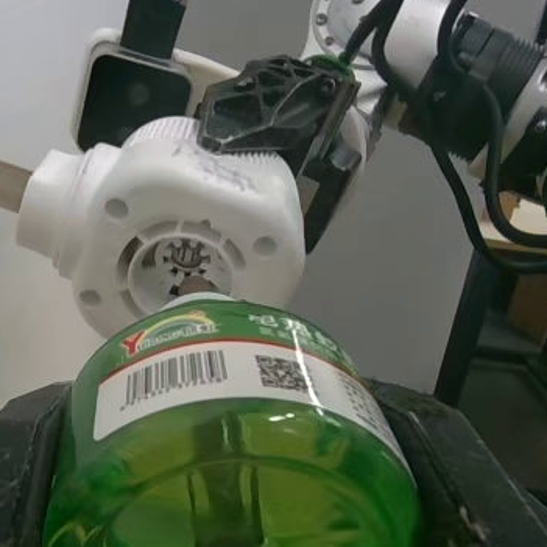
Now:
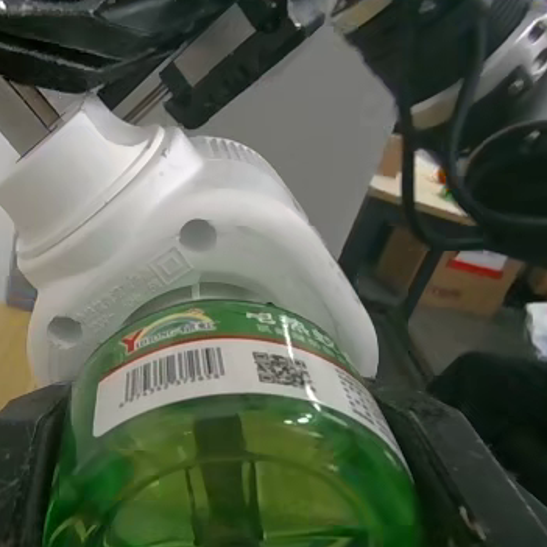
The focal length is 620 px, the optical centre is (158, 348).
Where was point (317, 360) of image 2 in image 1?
on the gripper
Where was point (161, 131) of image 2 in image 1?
moved
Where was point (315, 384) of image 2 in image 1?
on the gripper
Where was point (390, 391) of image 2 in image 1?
on the gripper
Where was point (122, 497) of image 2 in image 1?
on the gripper
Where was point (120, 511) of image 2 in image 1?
on the gripper
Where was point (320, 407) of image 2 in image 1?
on the gripper
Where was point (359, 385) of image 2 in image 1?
on the gripper
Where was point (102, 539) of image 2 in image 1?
on the gripper
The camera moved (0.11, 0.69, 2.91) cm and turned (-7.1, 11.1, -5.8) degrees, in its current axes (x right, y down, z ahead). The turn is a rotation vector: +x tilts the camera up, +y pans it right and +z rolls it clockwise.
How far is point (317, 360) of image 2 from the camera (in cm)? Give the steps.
Same point in image 1: it moves with the camera, so can't triangulate
Estimated depth ≈ 7.3 cm
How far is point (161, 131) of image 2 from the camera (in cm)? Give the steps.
Same point in image 1: it moved, so can't triangulate
Estimated depth ≈ 9.8 cm
